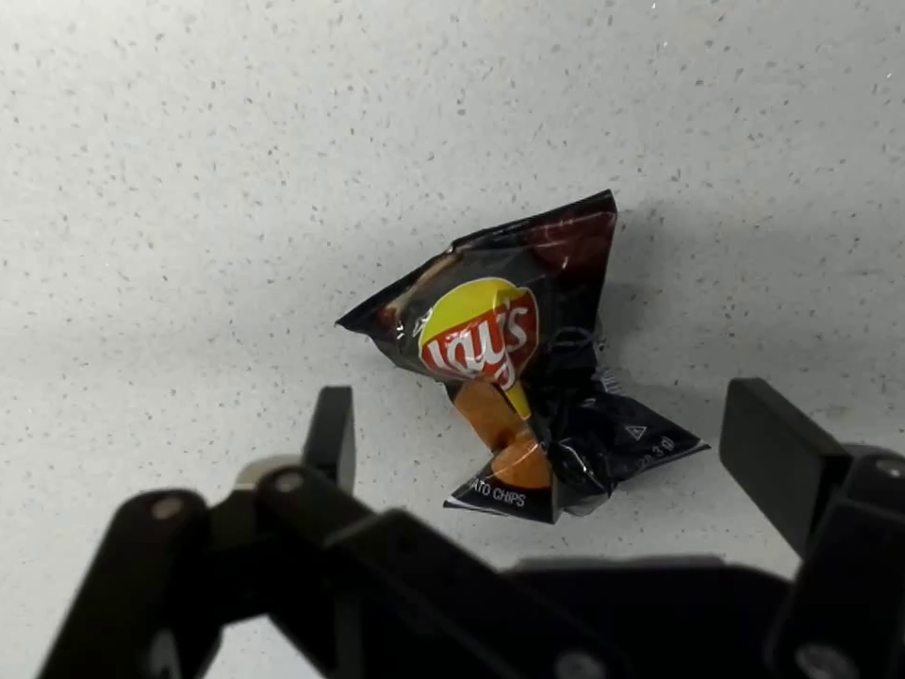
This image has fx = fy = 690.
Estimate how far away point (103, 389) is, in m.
0.353
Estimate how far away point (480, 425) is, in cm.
32.7
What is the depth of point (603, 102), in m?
0.296
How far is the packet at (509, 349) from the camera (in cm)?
28.5
